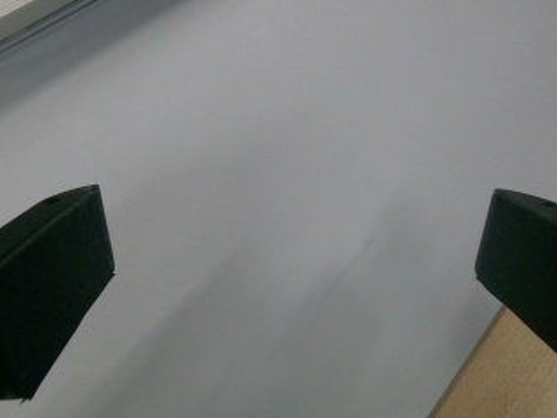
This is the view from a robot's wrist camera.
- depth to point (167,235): 0.139 meters.
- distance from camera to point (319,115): 0.167 meters.
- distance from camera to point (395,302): 0.126 meters.
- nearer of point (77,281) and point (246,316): Point (77,281).
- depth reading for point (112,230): 0.140 meters.
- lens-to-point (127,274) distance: 0.132 meters.
